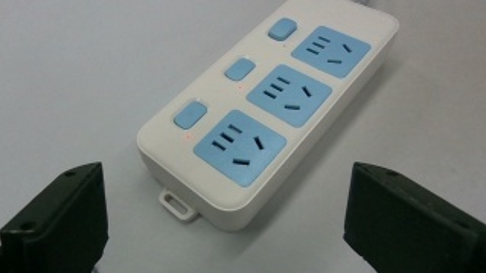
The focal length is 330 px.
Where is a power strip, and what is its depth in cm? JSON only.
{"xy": [230, 136], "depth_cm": 16.7}
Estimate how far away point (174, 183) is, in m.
0.166
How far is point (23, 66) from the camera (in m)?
0.256
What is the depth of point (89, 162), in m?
0.200
